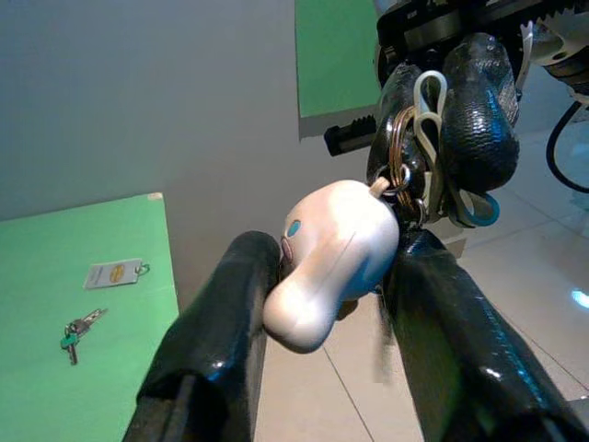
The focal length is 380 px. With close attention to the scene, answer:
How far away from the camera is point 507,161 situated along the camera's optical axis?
8.2cm

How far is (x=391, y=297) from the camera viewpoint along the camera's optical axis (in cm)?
8.8

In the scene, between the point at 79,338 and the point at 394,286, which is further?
the point at 79,338

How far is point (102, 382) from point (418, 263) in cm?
46.3

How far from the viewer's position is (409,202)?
0.287 feet

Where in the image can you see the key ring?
[402, 157]

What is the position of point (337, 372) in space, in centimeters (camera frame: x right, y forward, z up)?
(9.9, 91.3, -37.4)

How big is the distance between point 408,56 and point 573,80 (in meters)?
0.18

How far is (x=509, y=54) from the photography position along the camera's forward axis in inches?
5.58

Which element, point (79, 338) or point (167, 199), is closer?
point (79, 338)

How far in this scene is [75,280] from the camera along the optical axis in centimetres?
55.1

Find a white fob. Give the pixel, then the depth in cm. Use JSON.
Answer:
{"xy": [333, 259], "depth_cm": 7.8}

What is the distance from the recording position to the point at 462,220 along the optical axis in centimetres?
9.4

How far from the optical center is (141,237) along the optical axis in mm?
627

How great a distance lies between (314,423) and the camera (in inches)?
33.14

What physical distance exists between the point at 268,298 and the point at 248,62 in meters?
0.70

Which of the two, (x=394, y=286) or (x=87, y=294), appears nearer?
(x=394, y=286)

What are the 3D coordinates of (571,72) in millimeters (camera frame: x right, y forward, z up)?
(182, 245, 98)
